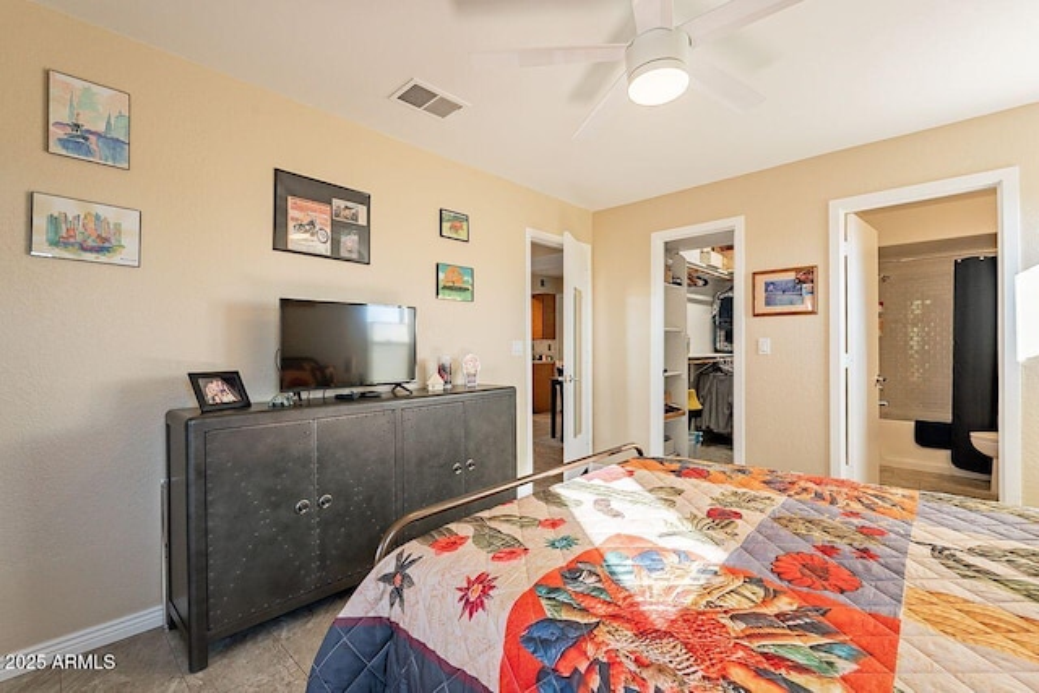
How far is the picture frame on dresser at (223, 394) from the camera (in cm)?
192.5
